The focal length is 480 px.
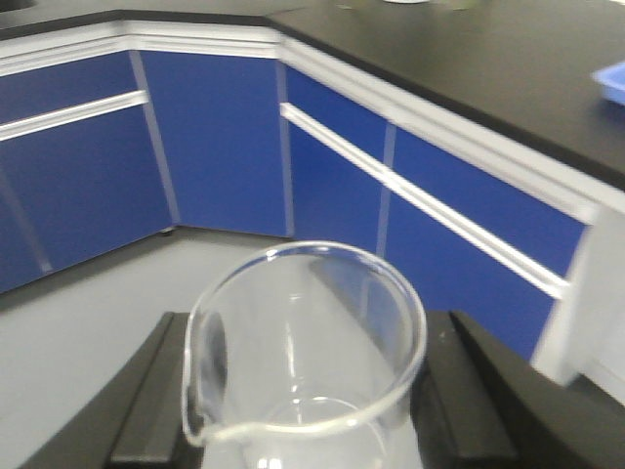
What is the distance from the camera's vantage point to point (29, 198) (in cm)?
126.6

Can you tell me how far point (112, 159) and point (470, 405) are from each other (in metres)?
1.396

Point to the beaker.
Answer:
(305, 323)

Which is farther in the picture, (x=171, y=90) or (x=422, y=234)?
(x=171, y=90)

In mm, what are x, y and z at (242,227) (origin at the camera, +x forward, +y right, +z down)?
(1531, -219, 29)

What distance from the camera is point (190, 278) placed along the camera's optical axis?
1.489m

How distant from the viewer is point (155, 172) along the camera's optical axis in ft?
4.708

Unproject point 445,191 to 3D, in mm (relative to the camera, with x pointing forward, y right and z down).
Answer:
(882, 245, -47)

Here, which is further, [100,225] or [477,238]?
[100,225]

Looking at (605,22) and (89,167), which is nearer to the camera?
(605,22)

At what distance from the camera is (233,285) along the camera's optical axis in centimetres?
12.2

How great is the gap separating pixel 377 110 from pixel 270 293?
861 millimetres

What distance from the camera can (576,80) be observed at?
74.1cm

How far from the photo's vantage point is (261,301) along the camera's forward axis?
0.423 feet

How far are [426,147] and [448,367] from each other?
0.818 meters

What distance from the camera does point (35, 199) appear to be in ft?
4.186

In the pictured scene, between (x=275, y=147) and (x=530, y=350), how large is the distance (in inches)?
31.23

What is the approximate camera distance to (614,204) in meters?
0.610
